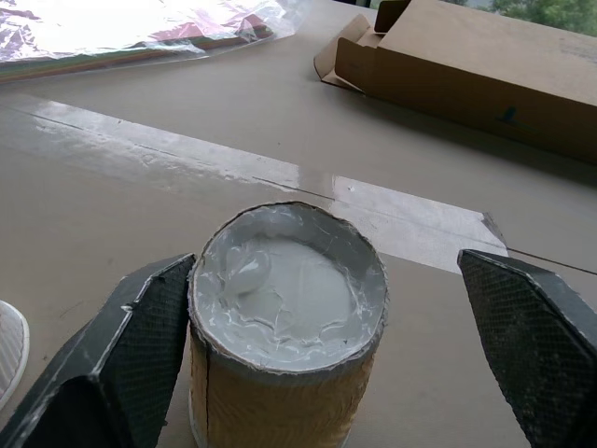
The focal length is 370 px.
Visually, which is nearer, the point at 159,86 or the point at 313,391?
the point at 313,391

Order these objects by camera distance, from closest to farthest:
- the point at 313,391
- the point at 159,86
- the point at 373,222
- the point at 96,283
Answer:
the point at 313,391
the point at 96,283
the point at 373,222
the point at 159,86

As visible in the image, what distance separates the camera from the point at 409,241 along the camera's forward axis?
205 millimetres

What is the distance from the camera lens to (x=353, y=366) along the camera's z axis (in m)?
0.081

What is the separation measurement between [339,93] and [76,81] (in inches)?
8.02

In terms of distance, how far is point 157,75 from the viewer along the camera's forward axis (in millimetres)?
292

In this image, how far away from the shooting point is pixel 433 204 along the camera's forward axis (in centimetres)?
22.8

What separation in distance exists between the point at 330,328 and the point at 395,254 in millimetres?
124

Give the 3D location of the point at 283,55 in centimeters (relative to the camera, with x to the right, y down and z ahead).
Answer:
(-1.0, -16.4, 35.7)

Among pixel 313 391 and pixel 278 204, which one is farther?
pixel 278 204

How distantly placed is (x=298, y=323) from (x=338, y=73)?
0.291 metres

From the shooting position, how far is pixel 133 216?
18.7 cm

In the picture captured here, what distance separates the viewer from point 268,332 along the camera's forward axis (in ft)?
0.261

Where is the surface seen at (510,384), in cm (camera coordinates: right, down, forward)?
(4.6, 3.4, 7.6)

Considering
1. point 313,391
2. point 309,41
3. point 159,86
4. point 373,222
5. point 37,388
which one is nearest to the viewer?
point 37,388

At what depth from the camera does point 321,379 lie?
0.078 meters

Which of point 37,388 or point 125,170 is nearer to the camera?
point 37,388

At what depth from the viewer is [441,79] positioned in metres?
0.287

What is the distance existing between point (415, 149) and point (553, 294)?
216 mm

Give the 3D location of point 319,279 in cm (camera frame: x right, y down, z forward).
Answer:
(0.6, 1.4, 8.9)

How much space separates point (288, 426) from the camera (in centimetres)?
8.6

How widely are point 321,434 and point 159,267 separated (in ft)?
0.194

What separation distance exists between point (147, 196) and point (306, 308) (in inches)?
5.75
